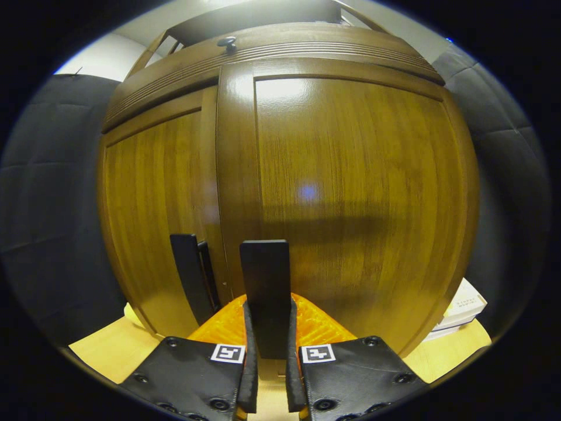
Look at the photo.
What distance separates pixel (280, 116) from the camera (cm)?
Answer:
About 15.4 centimeters.
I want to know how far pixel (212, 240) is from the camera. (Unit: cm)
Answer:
About 18.4 centimeters.
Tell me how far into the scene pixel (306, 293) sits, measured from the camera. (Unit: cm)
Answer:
About 17.9 centimeters.
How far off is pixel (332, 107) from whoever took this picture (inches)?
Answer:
About 5.9 inches.
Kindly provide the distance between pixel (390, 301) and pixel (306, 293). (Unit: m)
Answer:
About 0.105 meters.
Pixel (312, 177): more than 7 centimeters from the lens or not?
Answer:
Yes.
